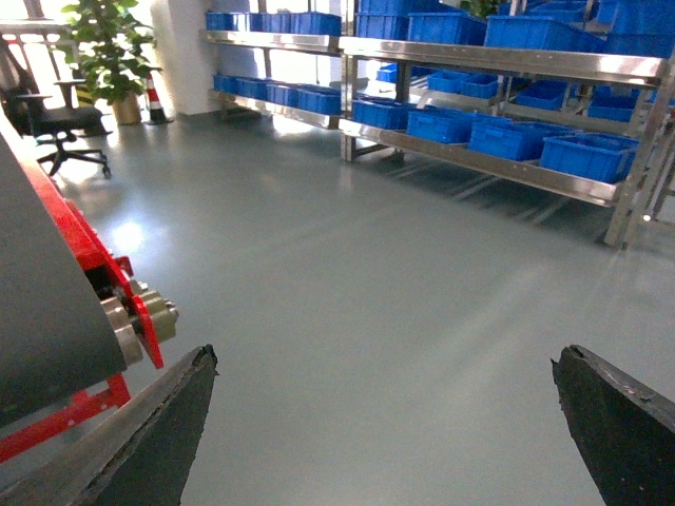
Comparing the spot at pixel (x=561, y=172) and the spot at pixel (x=50, y=305), the more distant object is the spot at pixel (x=561, y=172).
Comparing the spot at pixel (x=657, y=81) and the spot at pixel (x=57, y=345), the more distant object is the spot at pixel (x=657, y=81).
Comparing the spot at pixel (x=539, y=39) and the spot at pixel (x=23, y=237), the more distant object is the spot at pixel (x=539, y=39).
Measured from the camera, the spot at pixel (x=37, y=383) is 42.5 cm away.
Between the spot at pixel (x=50, y=305) and the spot at pixel (x=57, y=345), the distance is 6.5 cm.
The spot at pixel (x=539, y=39) and the spot at pixel (x=23, y=237) are 224.4 cm apart.
